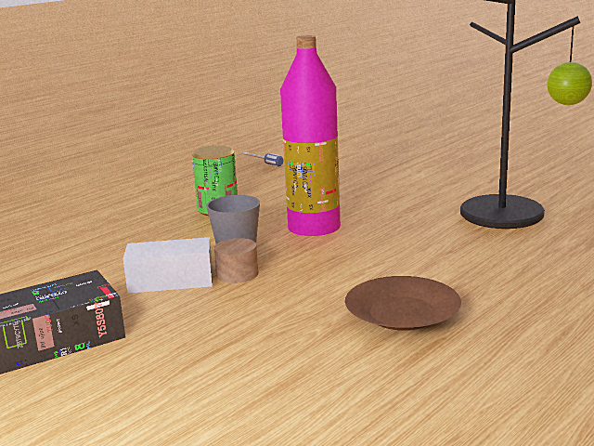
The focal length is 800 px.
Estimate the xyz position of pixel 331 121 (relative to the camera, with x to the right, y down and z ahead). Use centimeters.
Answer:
(5.4, -15.8, 124.1)

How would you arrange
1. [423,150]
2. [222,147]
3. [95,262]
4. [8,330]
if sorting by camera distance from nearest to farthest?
[8,330] → [95,262] → [222,147] → [423,150]

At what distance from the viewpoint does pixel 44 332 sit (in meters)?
0.944

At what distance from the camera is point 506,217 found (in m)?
1.287

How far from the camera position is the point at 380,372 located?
0.898 m

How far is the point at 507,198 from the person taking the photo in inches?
54.07

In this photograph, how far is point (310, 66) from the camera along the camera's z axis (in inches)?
47.80

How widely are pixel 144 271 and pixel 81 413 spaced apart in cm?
29.6

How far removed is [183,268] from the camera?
3.665 feet

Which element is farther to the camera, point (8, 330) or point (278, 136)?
point (278, 136)

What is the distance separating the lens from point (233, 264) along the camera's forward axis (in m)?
1.127

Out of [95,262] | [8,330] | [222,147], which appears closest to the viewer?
[8,330]

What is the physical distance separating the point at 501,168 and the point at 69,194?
0.819 meters

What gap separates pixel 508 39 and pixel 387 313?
499mm

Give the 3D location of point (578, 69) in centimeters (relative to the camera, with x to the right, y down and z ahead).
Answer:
(42.8, -23.3, 121.1)

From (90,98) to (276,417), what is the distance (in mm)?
1802

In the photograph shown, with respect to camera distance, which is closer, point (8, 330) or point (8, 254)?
point (8, 330)

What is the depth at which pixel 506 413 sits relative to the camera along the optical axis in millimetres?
814

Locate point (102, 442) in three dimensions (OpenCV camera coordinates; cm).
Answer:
(-19.5, 22.0, 80.0)

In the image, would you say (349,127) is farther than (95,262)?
Yes

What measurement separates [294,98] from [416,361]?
48.3cm

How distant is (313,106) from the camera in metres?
1.216

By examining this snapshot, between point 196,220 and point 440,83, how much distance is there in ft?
4.083
